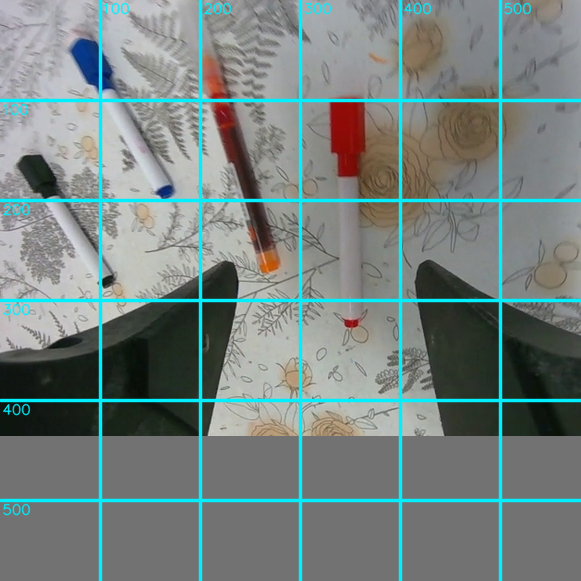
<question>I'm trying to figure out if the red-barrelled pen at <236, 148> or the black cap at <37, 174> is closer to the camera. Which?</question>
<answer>Looks like the red-barrelled pen.</answer>
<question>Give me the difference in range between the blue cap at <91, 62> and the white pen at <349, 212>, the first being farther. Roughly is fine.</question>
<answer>6 cm.</answer>
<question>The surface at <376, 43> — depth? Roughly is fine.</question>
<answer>It's about 17 cm away.</answer>
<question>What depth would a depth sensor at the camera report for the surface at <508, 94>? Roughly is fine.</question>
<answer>Roughly 15 cm.</answer>
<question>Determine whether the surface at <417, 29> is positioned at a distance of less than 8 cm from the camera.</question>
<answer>No</answer>
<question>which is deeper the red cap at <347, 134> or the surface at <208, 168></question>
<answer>Looks like the surface at <208, 168>.</answer>
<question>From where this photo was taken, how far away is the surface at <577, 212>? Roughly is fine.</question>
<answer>Roughly 14 cm.</answer>
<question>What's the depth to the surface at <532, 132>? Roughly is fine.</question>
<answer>Estimated at 14 cm.</answer>
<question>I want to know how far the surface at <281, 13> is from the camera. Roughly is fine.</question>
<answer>It's roughly 19 cm from the lens.</answer>
